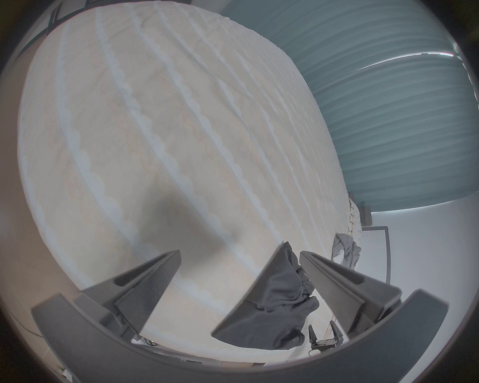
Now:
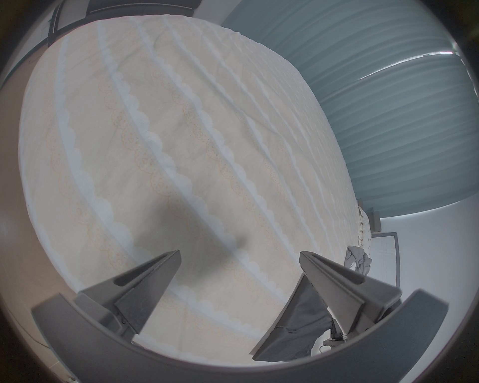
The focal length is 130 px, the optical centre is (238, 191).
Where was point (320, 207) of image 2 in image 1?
[302, 182]
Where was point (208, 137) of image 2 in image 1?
[175, 91]
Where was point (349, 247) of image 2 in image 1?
[338, 235]
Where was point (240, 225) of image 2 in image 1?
[198, 171]
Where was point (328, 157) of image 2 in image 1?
[316, 140]
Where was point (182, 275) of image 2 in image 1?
[127, 209]
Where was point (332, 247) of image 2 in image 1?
[317, 227]
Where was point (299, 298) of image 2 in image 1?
[274, 272]
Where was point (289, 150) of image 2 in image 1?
[266, 118]
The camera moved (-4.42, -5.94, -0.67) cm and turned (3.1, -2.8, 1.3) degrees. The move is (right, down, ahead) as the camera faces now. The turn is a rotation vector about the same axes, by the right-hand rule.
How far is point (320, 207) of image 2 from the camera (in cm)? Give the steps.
Match in image 1: (302, 182)
Lens distortion: too large to triangulate
Estimated depth ≈ 34.0 cm
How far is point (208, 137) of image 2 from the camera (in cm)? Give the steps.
Match in image 1: (175, 91)
Lens distortion: too large to triangulate
Estimated depth ≈ 15.9 cm
